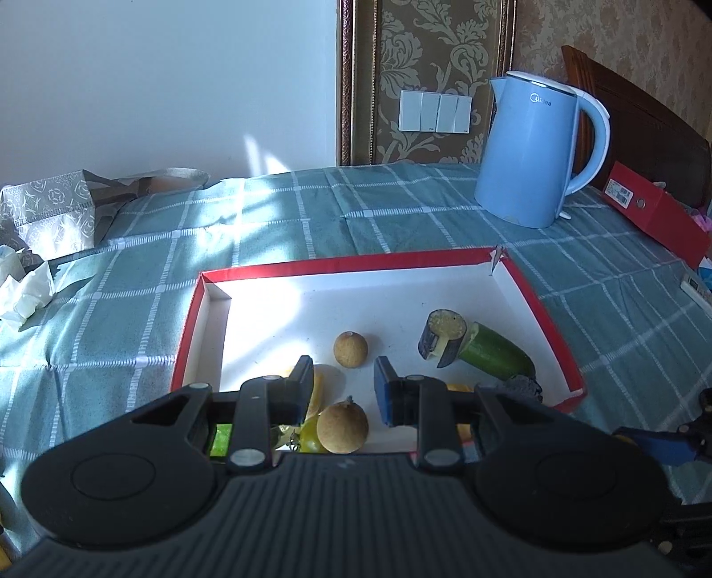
Which is nearer to the camera, would you say: the point at (499, 396) or the point at (432, 175)? point at (499, 396)
Judging from the image, how far is the point at (432, 175) from the point at (159, 283) in cm? No need to be exact. 48
Which object, the point at (276, 207) or the point at (264, 65), has more distance to the camera? point at (264, 65)
How far away from the viewer does the point at (562, 122) sit in cm? No need to be exact. 36
need distance the point at (276, 207) to the point at (499, 396)
Answer in cm. No need to be exact. 44
What depth would a depth sensor at the camera report for the point at (159, 283) in cm? No need to be exact. 34
Checking: how far is the point at (558, 170) from my camera right now in cm? No need to be exact. 41
Distance, the point at (264, 65) to the point at (562, 122) in cm? No need to be exact. 55
